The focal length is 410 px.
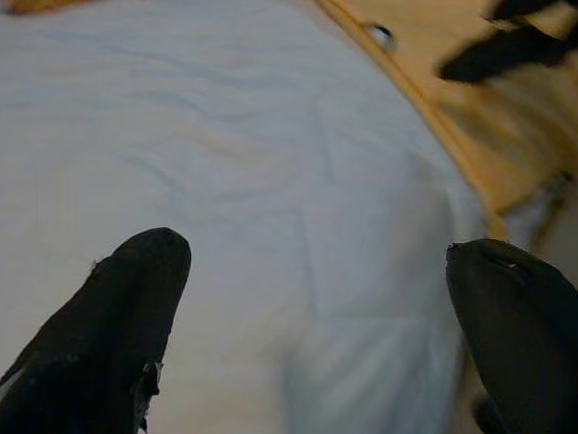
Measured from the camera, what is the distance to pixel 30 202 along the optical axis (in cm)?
36.4

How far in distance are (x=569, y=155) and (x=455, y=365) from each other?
0.258 m

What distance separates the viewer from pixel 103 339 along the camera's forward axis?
2.42 inches

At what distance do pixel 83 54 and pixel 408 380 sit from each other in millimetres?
491

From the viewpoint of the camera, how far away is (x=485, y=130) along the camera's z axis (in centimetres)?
35.6

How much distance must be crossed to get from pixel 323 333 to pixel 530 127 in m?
0.271

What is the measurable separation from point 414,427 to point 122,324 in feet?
0.946

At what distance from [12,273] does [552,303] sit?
370 mm

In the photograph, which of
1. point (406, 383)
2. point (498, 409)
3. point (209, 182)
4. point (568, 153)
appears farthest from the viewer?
point (568, 153)

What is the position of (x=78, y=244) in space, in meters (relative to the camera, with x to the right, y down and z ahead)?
(-0.171, 0.023, 0.331)

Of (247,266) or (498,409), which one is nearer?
(498,409)

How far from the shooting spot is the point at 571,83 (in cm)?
39.8

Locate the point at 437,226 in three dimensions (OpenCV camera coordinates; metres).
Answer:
(0.118, 0.008, 0.329)

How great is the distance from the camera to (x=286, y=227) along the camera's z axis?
0.315 meters

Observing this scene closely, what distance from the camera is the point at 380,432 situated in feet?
0.927

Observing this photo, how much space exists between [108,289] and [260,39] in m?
0.423

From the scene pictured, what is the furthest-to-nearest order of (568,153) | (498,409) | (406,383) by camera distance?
(568,153) > (406,383) > (498,409)

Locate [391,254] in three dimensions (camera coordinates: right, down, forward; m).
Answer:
(0.077, 0.029, 0.310)

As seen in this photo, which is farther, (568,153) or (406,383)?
(568,153)

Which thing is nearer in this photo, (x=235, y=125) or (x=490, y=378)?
(x=490, y=378)

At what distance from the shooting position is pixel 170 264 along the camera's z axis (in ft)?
0.300

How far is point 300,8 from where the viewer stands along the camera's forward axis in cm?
45.4

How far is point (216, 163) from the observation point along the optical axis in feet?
1.171
